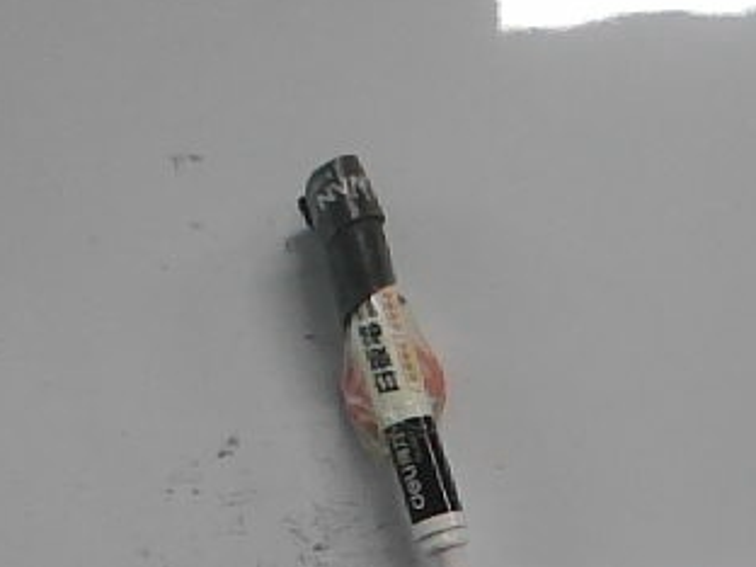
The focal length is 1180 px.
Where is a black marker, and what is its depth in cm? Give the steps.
Location: (391, 384)
Opposite edges: (340, 159), (434, 562)
Span in pixels = sqrt((434 - 340)^2 + (562 - 159)^2) = 414 px
True span: about 11.8 cm
Depth = focal length * true span / span in pixels = 1180 * 11.8 / 414 = 33.6 cm
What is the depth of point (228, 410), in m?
0.352
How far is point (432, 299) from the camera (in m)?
0.361
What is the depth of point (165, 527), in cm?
34.3
